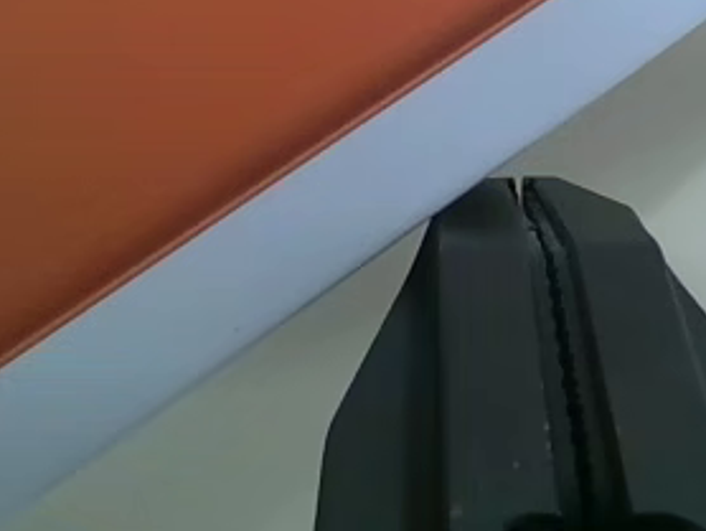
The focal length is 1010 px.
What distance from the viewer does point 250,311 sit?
8.1cm

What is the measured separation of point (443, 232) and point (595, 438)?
0.94 inches

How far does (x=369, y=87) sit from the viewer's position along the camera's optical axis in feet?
0.298

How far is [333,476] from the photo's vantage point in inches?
2.64

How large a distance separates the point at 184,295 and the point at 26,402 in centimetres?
1.4

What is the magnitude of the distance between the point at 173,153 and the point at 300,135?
0.012m

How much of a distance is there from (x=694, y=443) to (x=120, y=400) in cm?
4.4

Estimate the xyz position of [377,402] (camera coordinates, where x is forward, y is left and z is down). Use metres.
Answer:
(0.072, -0.002, 0.009)

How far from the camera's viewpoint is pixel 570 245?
80mm

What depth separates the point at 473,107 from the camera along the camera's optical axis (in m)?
0.083

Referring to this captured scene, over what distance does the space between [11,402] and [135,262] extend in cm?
1.6

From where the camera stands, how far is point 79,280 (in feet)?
0.300

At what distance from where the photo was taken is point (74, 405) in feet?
0.268

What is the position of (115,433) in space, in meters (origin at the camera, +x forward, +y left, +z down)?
(0.082, 0.018, 0.013)

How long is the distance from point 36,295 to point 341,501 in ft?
0.129

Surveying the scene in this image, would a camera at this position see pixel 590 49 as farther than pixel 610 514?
Yes

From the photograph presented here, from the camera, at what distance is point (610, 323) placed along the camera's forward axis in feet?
0.231

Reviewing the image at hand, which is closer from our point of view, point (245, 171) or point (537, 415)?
point (537, 415)

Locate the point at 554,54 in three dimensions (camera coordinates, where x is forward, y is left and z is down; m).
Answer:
(0.084, -0.017, -0.018)

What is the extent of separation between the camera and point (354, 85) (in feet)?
0.299

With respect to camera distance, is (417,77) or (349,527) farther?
(417,77)
